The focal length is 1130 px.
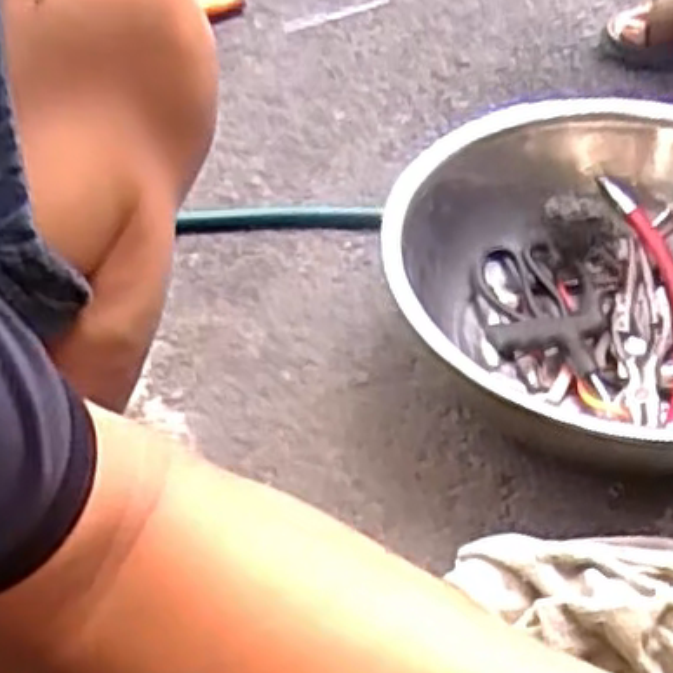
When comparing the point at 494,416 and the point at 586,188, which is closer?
the point at 494,416

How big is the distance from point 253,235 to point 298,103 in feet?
0.67

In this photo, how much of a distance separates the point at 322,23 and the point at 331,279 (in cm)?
42.4

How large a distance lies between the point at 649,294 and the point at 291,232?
32.0cm

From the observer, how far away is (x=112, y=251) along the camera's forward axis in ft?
1.44

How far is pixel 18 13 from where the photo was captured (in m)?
0.39

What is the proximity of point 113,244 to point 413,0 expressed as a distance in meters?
0.96

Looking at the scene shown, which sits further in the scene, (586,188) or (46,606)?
(586,188)

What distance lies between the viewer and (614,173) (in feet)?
3.20

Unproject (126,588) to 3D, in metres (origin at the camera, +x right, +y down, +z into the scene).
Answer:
(-0.055, 0.067, 0.297)

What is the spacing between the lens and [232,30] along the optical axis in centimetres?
126.3

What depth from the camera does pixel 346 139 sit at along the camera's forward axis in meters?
1.09

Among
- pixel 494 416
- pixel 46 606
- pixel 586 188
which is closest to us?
pixel 46 606

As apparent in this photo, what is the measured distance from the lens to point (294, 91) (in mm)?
1176

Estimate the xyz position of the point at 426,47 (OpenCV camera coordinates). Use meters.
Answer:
(0.099, -0.308, 1.240)

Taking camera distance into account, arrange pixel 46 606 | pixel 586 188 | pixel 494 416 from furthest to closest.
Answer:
pixel 586 188, pixel 494 416, pixel 46 606

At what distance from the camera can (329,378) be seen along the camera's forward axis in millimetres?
910

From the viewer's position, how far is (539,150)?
98.0cm

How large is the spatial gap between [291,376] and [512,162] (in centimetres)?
27.5

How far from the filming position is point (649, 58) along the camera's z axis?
1.21 meters

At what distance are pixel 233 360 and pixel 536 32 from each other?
0.58 metres

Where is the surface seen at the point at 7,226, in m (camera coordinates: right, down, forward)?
(-0.111, -0.036, 0.399)
